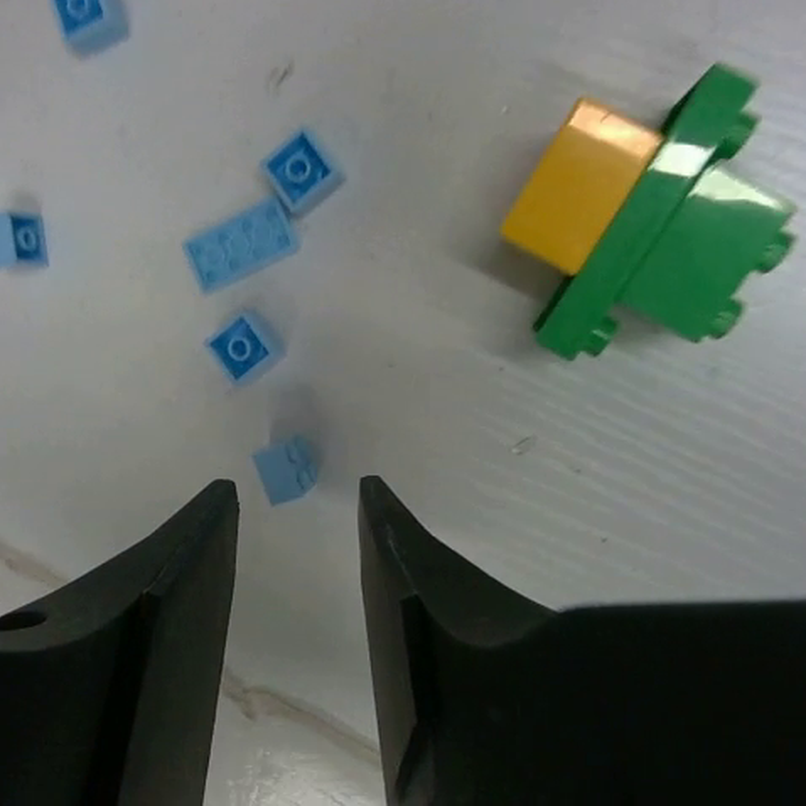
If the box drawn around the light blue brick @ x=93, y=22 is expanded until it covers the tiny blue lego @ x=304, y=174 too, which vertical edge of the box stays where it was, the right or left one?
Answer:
Left
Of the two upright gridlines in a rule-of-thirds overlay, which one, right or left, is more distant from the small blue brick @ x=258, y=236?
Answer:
Right
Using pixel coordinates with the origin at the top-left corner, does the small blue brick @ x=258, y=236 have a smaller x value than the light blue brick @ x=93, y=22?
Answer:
No
